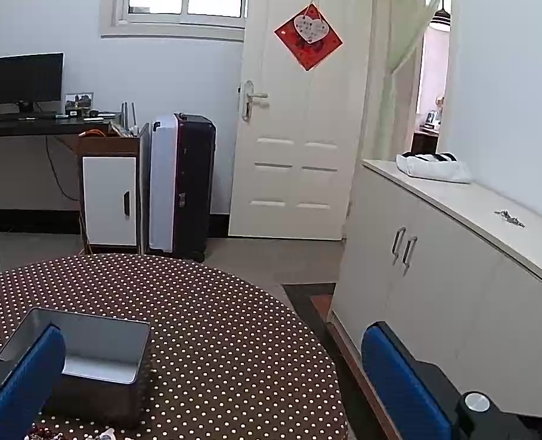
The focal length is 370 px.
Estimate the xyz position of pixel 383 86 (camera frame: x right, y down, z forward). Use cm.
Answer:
(78.7, -89.9, 231.9)

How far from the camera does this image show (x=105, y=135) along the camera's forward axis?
1.568 metres

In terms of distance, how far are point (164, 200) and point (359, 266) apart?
3.466 ft

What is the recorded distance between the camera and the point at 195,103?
2.166 meters

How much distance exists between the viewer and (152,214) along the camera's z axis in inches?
74.70

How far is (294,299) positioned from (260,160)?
91.9 centimetres

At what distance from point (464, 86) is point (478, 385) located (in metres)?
1.249

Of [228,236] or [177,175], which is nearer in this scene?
[177,175]

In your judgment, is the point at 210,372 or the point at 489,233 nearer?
the point at 210,372

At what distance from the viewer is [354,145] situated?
242.4cm

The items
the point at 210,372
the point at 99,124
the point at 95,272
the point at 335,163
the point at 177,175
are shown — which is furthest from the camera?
the point at 335,163

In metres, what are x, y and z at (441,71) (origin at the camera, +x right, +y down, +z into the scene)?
(2.344, -1.946, 4.266)

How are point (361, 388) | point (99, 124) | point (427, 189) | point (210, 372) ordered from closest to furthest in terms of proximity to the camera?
1. point (210, 372)
2. point (427, 189)
3. point (361, 388)
4. point (99, 124)

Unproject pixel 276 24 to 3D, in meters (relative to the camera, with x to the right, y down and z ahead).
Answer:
(0.069, -1.189, 2.025)

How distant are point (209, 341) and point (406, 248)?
34.35 inches

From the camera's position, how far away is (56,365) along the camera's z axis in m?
0.098

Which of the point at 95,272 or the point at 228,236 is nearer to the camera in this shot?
the point at 95,272

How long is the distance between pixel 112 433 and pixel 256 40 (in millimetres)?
2174

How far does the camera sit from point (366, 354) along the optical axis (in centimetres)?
11.3

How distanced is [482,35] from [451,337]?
1.238 m

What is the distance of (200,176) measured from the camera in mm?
1891

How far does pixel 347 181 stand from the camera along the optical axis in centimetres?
250.5

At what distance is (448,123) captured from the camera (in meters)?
1.554
